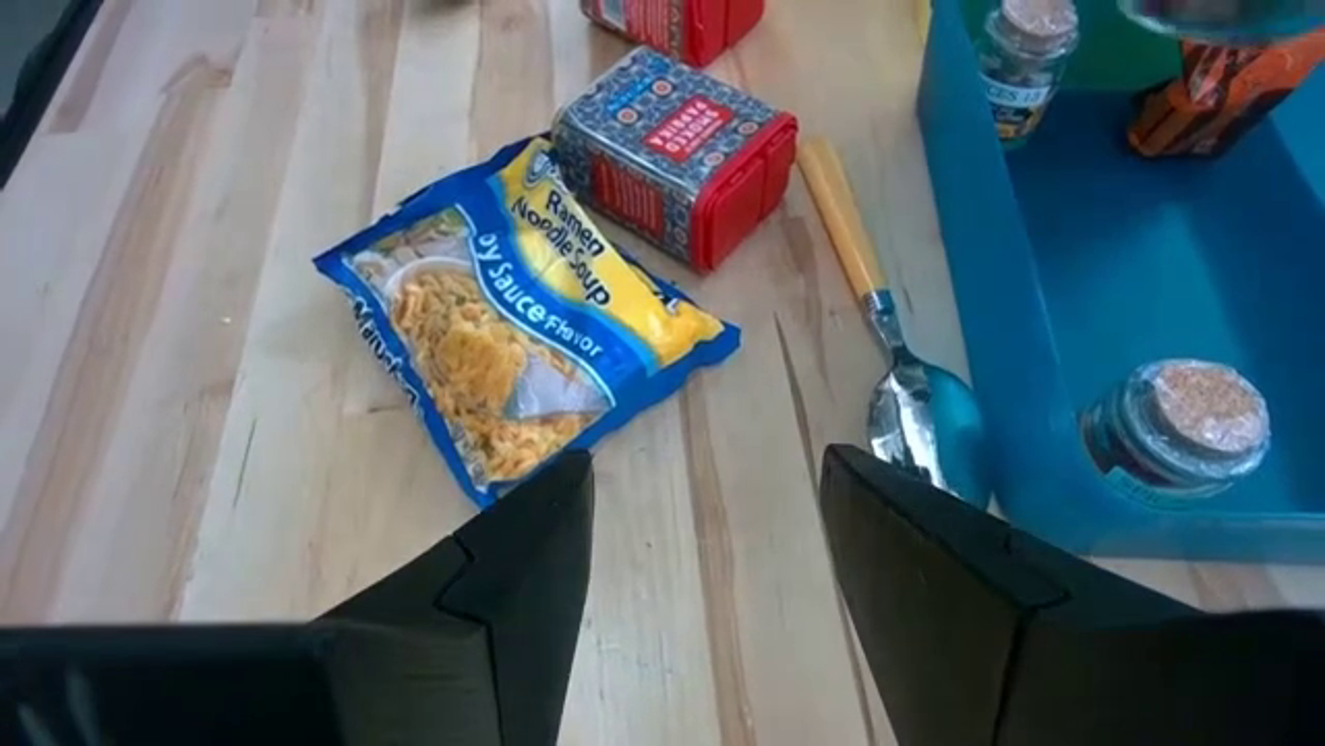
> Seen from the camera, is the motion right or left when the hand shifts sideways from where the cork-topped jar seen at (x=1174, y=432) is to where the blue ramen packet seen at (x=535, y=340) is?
left
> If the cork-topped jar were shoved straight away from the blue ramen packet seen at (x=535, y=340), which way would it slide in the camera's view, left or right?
right
